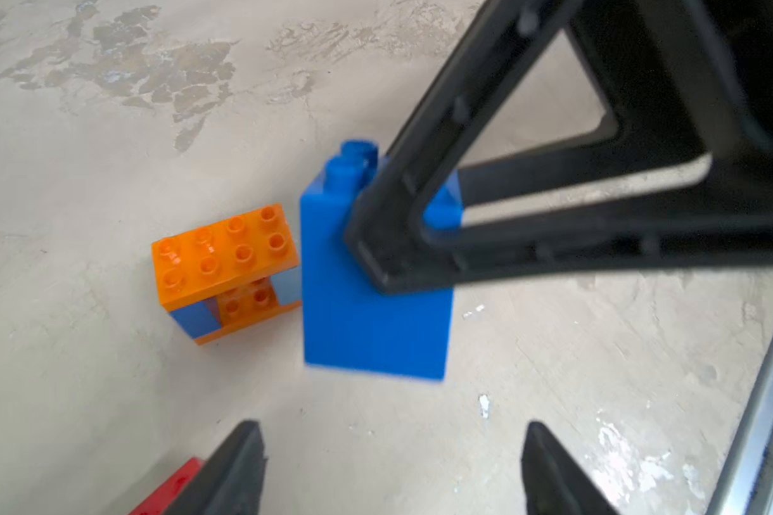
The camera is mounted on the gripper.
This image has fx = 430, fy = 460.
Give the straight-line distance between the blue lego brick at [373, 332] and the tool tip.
The gap is 25 millimetres.
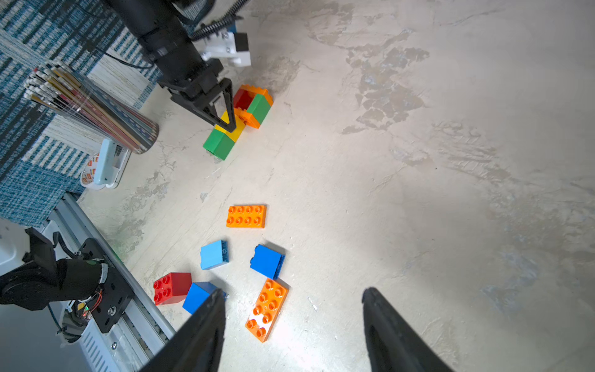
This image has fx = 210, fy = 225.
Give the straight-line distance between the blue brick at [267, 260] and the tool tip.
The gap is 201 millimetres.
